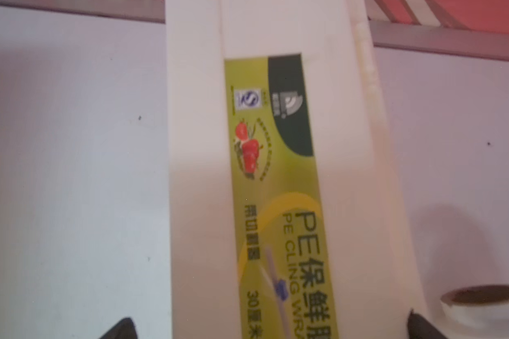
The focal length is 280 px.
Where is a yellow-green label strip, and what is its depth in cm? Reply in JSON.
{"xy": [275, 227], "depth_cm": 9.1}
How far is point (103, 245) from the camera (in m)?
0.185
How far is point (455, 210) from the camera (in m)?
0.185
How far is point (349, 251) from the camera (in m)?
0.090
